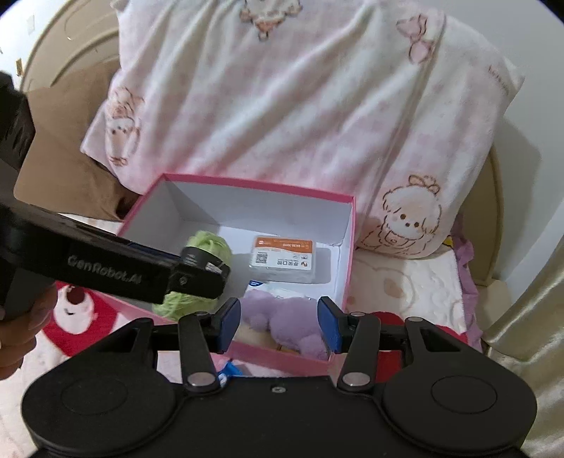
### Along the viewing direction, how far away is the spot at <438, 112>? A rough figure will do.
Roughly 0.25 m

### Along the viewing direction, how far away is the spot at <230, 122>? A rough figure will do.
Roughly 0.33 m

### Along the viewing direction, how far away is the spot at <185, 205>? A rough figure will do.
Roughly 0.40 m

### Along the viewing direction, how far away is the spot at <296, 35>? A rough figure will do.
Roughly 0.24 m

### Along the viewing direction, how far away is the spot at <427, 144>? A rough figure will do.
Roughly 0.28 m

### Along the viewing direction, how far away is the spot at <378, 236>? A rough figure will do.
Roughly 0.36 m

